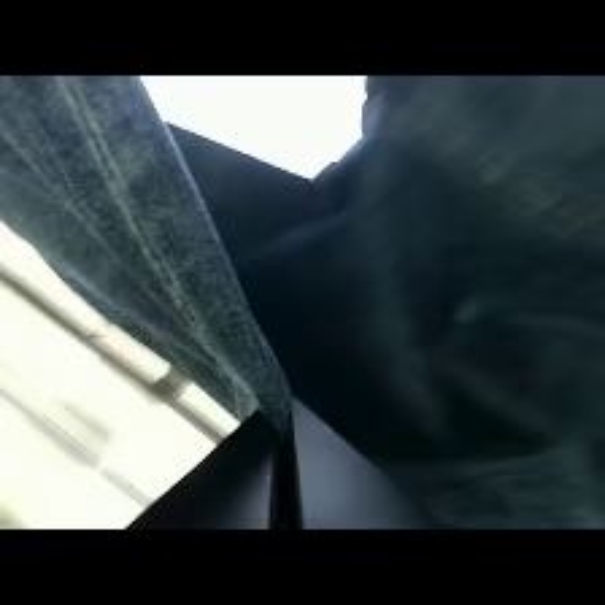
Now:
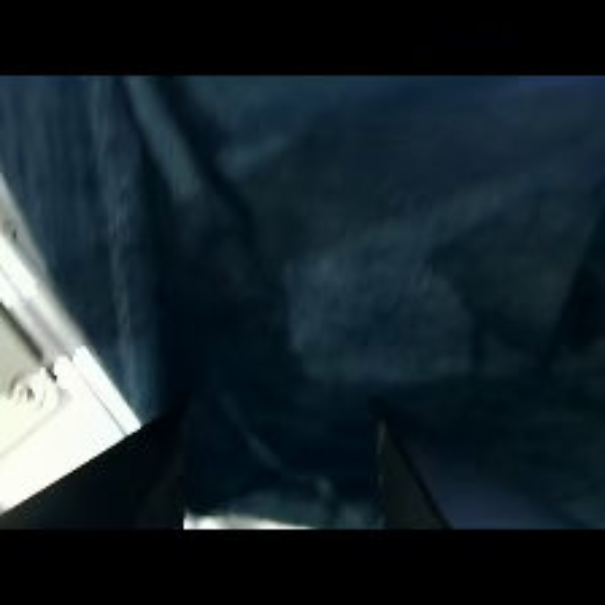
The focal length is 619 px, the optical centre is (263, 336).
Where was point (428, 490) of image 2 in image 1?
on the gripper
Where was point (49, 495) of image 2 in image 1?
on the gripper
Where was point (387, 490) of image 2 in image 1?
on the gripper
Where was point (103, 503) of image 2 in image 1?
on the gripper
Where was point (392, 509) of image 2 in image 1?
on the gripper
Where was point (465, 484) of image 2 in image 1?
on the gripper
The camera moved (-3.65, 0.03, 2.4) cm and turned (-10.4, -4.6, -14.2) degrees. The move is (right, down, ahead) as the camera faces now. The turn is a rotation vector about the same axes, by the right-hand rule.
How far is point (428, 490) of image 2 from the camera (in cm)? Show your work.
Same point in image 1: it moves with the camera, so can't triangulate
Depth ≈ 12.0 cm
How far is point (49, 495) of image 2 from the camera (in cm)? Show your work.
Same point in image 1: it moves with the camera, so can't triangulate
Depth ≈ 11.0 cm
